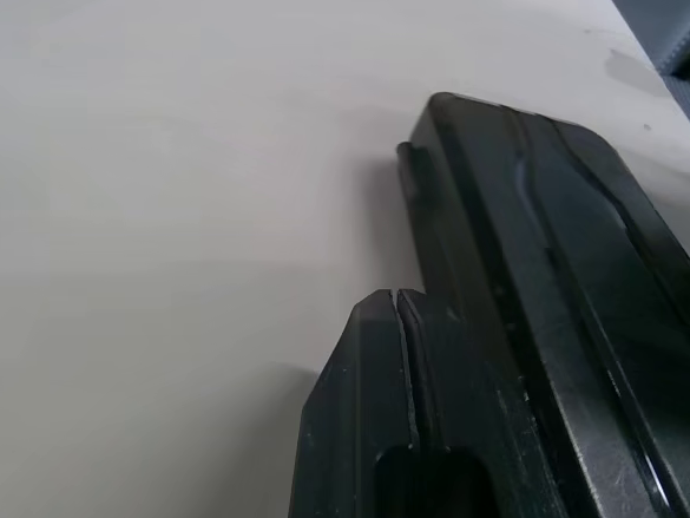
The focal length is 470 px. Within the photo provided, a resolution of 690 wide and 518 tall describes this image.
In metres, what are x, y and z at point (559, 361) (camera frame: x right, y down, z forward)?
(0.042, 0.020, 0.091)

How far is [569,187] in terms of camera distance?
0.439ft

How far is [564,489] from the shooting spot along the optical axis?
76mm

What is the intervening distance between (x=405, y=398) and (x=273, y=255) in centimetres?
7.4

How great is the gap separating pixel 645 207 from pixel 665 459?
8.8 cm

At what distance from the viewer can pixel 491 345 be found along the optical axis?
0.322 ft

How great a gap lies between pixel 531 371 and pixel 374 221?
7.4 cm

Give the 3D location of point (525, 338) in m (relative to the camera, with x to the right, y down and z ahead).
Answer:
(0.037, 0.016, 0.094)

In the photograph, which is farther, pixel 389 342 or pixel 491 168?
pixel 491 168

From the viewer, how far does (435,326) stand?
7.4 centimetres

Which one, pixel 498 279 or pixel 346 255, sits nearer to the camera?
pixel 498 279

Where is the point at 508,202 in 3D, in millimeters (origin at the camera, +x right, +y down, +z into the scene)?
(43, -15, 121)

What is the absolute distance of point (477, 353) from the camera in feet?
0.228

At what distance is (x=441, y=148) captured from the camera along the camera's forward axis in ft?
0.441

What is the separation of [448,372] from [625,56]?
0.399 metres

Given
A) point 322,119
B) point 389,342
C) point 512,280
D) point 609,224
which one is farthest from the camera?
point 322,119

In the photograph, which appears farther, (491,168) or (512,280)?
(491,168)

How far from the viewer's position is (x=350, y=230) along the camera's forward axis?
0.469 feet

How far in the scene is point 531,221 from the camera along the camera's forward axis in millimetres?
118

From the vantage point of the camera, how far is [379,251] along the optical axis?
0.142 meters

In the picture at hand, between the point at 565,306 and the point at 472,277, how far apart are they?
21mm

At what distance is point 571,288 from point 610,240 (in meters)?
0.029

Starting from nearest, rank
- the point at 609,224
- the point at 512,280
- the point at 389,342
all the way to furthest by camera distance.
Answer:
the point at 389,342 → the point at 512,280 → the point at 609,224
